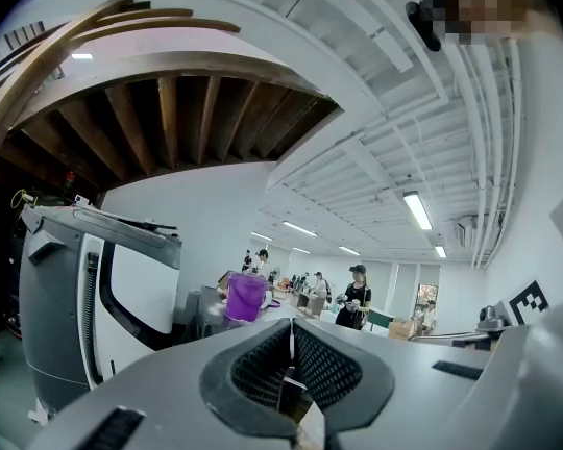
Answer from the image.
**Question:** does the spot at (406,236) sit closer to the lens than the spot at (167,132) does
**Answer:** no

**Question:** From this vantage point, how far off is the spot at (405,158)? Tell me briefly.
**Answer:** I'd estimate 1.55 m.

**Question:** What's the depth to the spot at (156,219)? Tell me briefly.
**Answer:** Roughly 1.44 m from the viewpoint.

